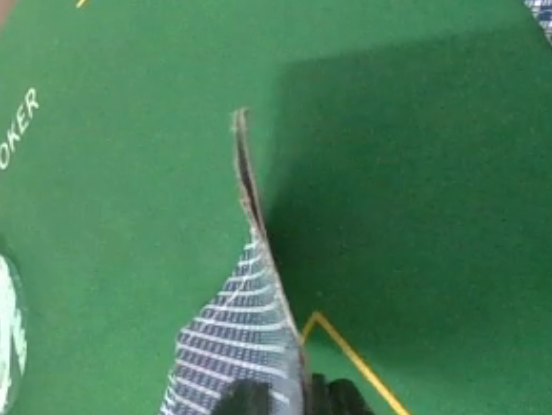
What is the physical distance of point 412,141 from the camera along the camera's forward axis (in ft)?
0.45

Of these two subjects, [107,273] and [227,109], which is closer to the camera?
[227,109]

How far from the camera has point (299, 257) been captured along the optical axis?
0.517 feet

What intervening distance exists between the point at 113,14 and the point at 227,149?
0.08m

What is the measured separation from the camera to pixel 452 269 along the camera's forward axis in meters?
0.13

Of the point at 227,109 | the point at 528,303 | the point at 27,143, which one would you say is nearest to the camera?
the point at 528,303

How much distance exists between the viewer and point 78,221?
23.3 centimetres

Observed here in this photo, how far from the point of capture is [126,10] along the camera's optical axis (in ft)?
0.72

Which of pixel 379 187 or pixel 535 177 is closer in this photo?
pixel 535 177

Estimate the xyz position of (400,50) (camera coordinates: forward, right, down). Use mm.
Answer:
(140, 24, -30)

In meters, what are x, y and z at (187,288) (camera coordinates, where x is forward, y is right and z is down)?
(0.187, -0.022, 0.020)

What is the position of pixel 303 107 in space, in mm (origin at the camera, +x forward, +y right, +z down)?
(159, 6, -22)

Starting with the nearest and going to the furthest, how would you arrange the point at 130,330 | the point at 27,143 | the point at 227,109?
the point at 227,109
the point at 130,330
the point at 27,143

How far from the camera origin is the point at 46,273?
246 mm

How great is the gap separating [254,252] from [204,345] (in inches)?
0.95

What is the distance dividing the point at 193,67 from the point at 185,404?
8.3 cm

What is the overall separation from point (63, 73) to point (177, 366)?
0.389 feet

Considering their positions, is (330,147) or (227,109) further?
(227,109)

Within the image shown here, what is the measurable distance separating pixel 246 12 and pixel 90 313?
0.339 feet

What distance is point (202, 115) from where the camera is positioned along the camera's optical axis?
18.7 cm

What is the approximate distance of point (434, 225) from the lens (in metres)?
0.13

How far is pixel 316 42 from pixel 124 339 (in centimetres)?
10.1

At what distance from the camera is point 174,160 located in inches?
7.67
